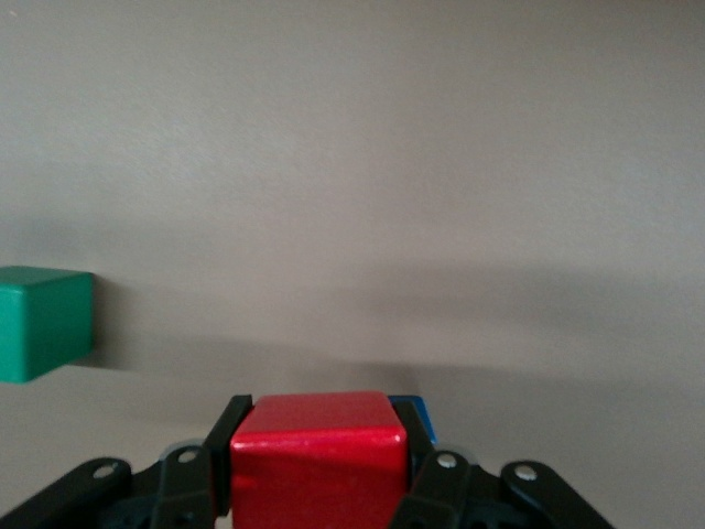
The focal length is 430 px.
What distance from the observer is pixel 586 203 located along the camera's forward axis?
23.1 centimetres

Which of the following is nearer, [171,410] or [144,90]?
[144,90]

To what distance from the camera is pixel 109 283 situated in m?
0.246

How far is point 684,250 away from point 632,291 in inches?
1.38

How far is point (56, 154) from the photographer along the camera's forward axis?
23.8cm

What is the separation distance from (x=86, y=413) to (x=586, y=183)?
320 millimetres

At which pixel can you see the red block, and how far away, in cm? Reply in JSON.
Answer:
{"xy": [320, 457], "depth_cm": 12.7}

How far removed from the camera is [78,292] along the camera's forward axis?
235 millimetres

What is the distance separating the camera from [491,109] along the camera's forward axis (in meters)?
0.227

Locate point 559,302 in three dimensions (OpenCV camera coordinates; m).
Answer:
(0.114, 0.020, 0.238)

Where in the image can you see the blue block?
(423, 412)

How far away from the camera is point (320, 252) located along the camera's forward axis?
0.240m

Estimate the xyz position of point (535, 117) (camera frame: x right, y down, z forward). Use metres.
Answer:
(0.097, -0.080, 0.227)

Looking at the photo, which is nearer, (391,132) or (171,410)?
(391,132)

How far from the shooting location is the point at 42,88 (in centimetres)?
23.4

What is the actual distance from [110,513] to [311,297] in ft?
0.497

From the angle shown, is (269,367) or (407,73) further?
(269,367)

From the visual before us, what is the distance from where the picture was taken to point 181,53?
9.04 inches

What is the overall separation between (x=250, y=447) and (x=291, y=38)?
0.666ft
